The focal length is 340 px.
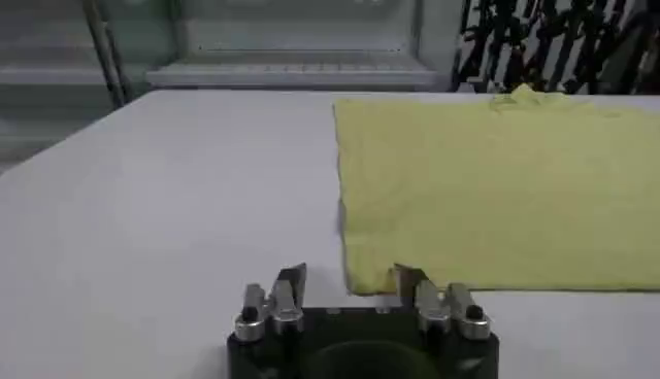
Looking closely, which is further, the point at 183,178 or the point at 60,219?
the point at 183,178

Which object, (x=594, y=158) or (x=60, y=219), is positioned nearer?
(x=60, y=219)

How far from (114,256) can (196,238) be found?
0.057 meters

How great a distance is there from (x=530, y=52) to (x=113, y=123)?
1292 millimetres

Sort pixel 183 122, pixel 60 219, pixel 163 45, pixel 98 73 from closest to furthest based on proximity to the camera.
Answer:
pixel 60 219 → pixel 183 122 → pixel 98 73 → pixel 163 45

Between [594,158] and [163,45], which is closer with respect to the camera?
[594,158]

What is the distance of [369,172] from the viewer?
0.351 metres

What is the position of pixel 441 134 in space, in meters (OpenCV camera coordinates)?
(0.147, -0.079, 0.452)

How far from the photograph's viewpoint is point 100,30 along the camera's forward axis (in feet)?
2.881

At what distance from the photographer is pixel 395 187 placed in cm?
32.4

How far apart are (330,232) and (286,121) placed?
0.894ft

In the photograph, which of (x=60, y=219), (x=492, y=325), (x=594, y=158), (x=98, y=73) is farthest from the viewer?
(x=98, y=73)

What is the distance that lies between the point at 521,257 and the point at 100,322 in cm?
27.5

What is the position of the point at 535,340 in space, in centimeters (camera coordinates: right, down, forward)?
(11.3, 8.1, 18.7)

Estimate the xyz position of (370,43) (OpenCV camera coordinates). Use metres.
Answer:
(0.156, -0.590, 1.333)

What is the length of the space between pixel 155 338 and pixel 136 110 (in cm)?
45.8

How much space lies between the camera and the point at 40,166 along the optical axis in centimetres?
36.9

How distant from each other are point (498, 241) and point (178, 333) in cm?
22.6

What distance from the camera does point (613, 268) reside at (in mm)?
232

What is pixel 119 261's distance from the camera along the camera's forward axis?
241 mm

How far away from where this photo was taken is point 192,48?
1321 millimetres

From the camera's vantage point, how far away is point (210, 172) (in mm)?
361

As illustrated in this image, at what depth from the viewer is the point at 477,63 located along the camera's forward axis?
122.3 centimetres
